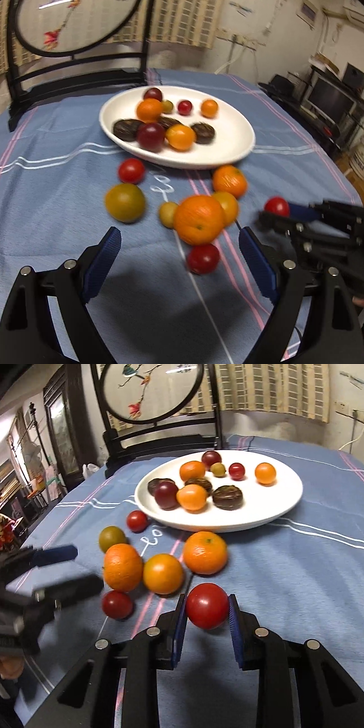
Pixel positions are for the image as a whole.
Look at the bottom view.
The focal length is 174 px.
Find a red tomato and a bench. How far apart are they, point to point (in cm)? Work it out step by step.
Red tomato: at (207, 606), depth ≈ 10.2 cm
Bench: at (306, 589), depth ≈ 14.5 cm
Offset across the image ≈ 9.4 cm
Depth offset = 14.5 - 10.2 = 4.3 cm
Straight-line distance = sqrt(offset across the image^2 + depth offset^2) = sqrt(9.4^2 + 4.3^2) = 10.3 cm
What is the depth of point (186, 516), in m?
0.23
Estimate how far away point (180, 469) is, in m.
0.26
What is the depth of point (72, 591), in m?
0.08
